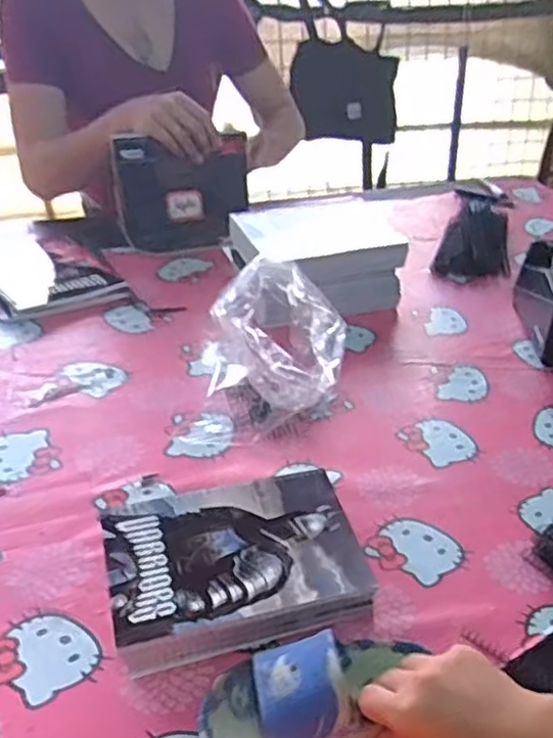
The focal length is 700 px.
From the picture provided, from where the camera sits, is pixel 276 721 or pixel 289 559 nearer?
pixel 276 721

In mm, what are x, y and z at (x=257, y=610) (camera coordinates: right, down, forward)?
(-14, 181, 508)

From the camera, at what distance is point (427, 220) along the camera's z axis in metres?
1.27

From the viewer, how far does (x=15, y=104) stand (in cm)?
130.4

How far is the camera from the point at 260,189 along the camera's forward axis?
204.7 centimetres

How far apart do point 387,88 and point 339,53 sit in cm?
16.4

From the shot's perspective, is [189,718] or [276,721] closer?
[276,721]

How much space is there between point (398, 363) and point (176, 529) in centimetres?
42.1

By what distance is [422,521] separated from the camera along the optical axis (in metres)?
0.65

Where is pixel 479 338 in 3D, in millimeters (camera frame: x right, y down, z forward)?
(282, -40, 957)

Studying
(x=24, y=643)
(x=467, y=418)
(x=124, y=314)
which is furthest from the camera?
(x=124, y=314)

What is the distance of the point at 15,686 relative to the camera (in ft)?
1.69

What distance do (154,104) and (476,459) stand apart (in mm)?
719

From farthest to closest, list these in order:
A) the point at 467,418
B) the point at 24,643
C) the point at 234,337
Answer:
the point at 467,418 > the point at 234,337 > the point at 24,643

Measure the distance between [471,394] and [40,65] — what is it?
934 mm

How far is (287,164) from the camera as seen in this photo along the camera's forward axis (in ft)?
6.55

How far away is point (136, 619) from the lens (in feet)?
1.66

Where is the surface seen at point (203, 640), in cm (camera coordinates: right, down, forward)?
(-5.3, 19.7, 49.5)

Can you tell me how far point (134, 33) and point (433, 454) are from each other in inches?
37.31

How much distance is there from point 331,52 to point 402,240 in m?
1.02

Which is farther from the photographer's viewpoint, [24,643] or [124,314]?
[124,314]

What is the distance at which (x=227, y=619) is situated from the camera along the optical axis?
1.639 ft

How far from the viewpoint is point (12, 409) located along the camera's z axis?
0.81m
